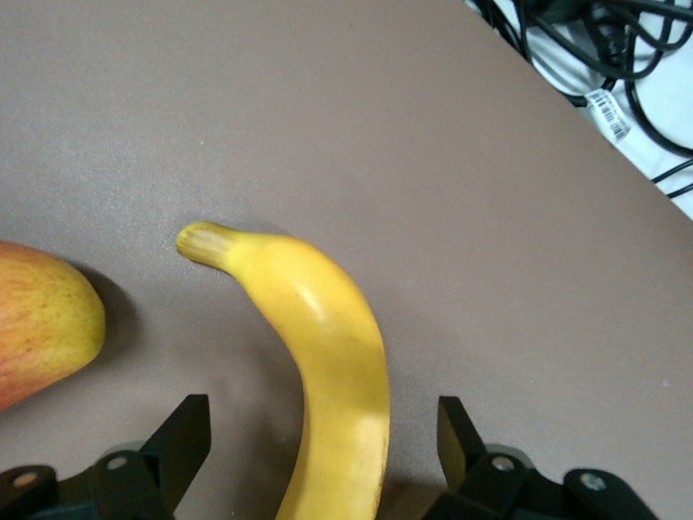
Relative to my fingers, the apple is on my left.
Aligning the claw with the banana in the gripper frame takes 0.2 in left and 1.9 in up.
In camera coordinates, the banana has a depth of 6.4 in.
